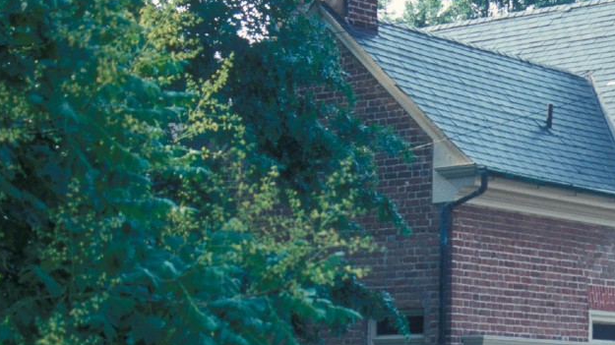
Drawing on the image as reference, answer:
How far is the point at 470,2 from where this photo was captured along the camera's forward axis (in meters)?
44.6

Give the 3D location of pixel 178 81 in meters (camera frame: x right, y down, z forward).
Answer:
(-0.81, -0.57, 9.61)

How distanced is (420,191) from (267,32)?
12.6ft

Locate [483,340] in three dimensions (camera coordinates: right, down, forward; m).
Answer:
(1.92, 1.84, 16.26)

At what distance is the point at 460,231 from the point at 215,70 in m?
4.32

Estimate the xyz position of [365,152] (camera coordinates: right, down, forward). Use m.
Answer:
(0.54, -0.18, 13.96)

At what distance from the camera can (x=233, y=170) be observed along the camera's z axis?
16.1 feet

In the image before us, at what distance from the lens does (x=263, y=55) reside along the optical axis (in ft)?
43.8

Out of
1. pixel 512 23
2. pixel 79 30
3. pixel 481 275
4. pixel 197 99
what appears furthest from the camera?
pixel 512 23

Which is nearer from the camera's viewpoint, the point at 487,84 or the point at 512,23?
the point at 487,84

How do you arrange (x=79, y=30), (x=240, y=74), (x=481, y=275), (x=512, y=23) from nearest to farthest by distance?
1. (x=79, y=30)
2. (x=240, y=74)
3. (x=481, y=275)
4. (x=512, y=23)

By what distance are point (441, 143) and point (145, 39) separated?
11.6m

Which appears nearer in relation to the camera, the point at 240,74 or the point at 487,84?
the point at 240,74

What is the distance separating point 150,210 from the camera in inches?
169

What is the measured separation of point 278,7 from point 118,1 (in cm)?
889

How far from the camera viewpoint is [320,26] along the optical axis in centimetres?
1419

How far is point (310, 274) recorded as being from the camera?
429 centimetres

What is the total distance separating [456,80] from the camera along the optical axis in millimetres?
18580

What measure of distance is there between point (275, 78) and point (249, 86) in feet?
0.84

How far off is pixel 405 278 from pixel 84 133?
12722mm

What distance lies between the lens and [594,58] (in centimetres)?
2206

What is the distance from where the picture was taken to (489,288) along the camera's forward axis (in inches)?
656

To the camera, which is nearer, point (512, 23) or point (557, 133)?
point (557, 133)
